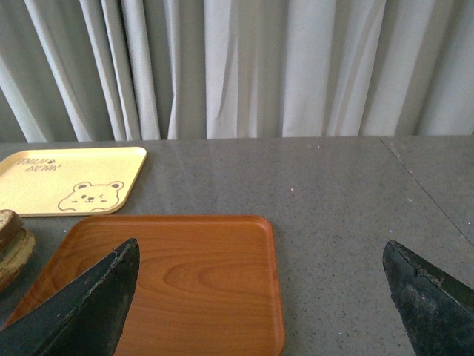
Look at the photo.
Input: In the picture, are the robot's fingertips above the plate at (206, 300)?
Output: yes
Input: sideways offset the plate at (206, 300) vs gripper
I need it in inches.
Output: left: 1.8in
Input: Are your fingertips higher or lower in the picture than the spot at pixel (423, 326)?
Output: higher
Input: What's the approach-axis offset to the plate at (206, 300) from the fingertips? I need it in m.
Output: 0.157m
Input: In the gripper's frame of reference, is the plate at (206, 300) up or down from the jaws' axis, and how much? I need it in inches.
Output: down: 9.0in
